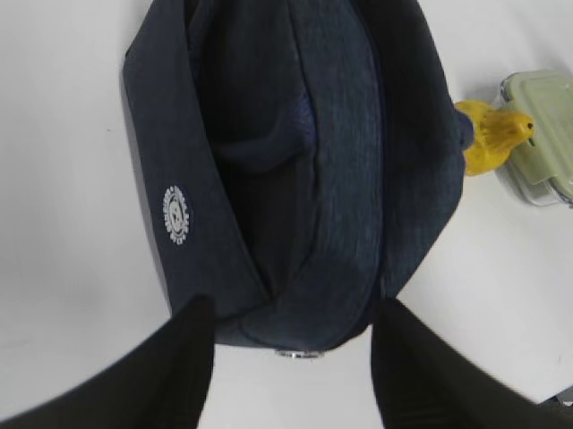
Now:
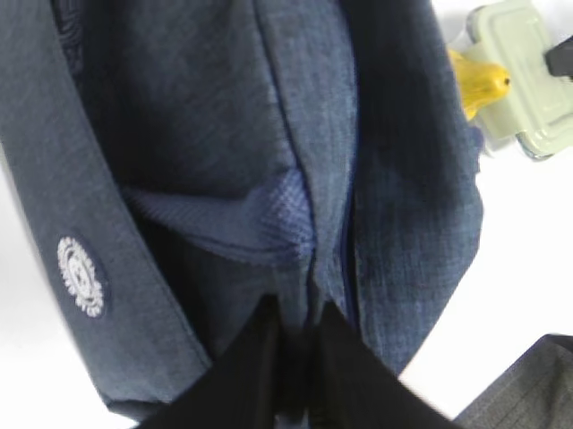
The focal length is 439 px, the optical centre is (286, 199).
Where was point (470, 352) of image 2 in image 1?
[499, 365]
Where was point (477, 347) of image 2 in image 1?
[507, 362]
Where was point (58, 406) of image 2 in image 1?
[128, 319]
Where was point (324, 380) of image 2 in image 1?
on the gripper
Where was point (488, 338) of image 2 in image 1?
[519, 356]
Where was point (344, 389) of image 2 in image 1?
on the gripper
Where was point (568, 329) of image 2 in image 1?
out of view
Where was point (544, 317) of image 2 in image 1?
out of view
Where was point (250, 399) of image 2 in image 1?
on the gripper
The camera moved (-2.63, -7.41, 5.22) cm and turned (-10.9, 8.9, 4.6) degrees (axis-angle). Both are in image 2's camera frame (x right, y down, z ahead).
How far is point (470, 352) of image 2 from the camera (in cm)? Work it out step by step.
In image 1: (499, 365)
Lens distortion: small
Without the rotation = (499, 365) rotated by (10.9, -8.9, -4.6) degrees = (420, 255)
Parallax in y = 255 - 352 = -97 px
Pixels from centre = 255 - 199 = 56 px
Depth = (focal length · move down - pixels from centre · move ahead) / parallax = (439 · (-7.41) - 56 · 5.22) / (-97) = (-3252.99 - 292.32) / (-97) = -3545.31 / (-97) = 36.5 cm
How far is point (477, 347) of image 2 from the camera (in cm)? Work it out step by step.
In image 1: (507, 362)
Lens distortion: small
Without the rotation = (507, 362) rotated by (10.9, -8.9, -4.6) degrees = (427, 252)
Parallax in y = 252 - 347 = -95 px
Pixels from centre = 252 - 199 = 53 px
Depth = (focal length · move down - pixels from centre · move ahead) / parallax = (439 · (-7.41) - 53 · 5.22) / (-95) = (-3252.99 - 276.66) / (-95) = -3529.65 / (-95) = 37.2 cm
